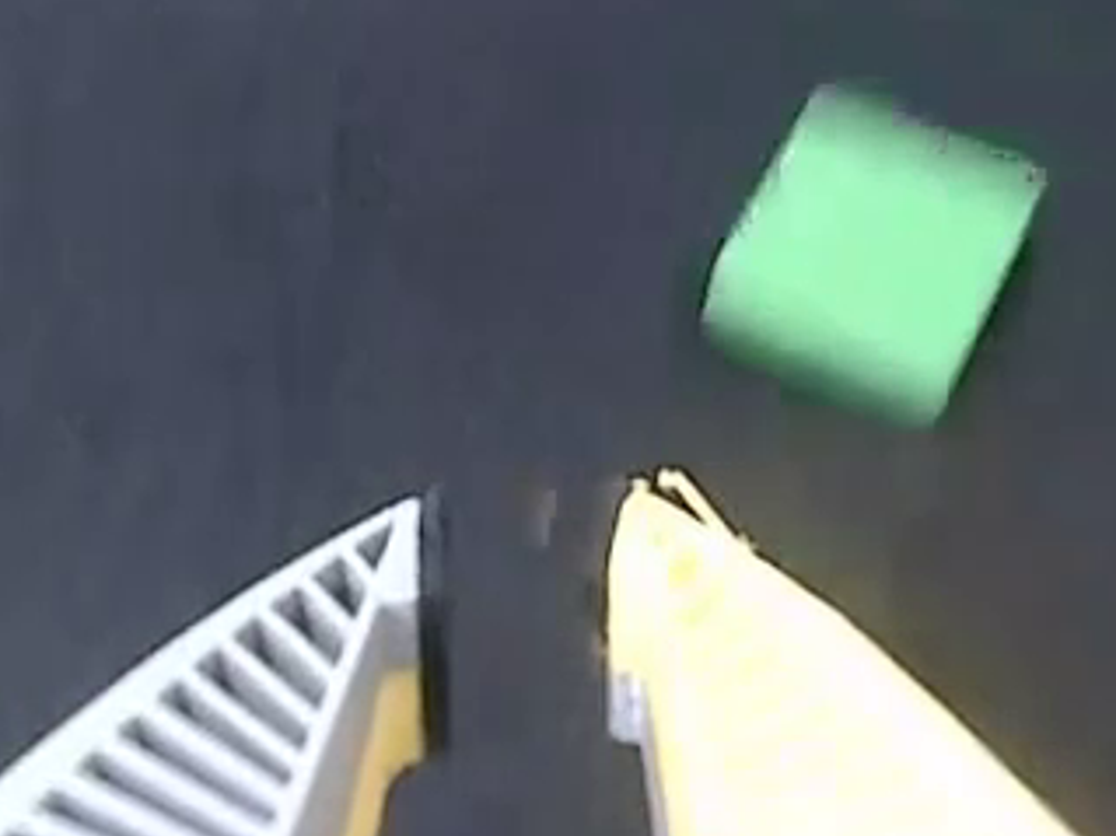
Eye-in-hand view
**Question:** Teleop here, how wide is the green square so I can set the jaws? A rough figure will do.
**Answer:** It measures about 4 centimeters.

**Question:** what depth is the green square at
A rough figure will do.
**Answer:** Maybe 22 centimeters.

